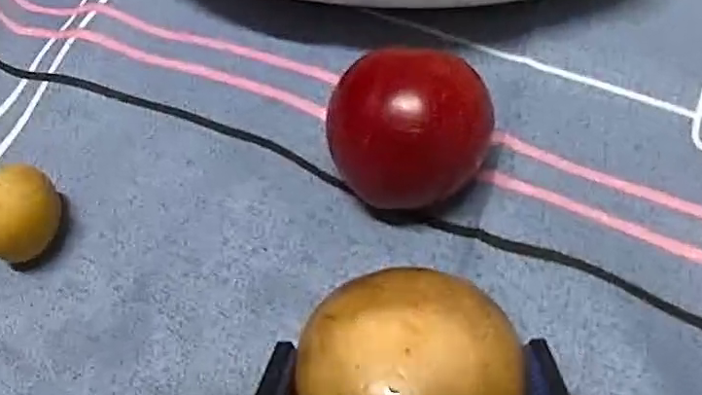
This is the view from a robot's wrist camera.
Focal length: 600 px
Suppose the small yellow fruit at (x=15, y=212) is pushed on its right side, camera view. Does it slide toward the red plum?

no

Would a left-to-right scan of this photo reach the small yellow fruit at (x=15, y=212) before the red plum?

yes

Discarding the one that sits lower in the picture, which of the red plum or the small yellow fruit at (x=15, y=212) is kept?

the red plum

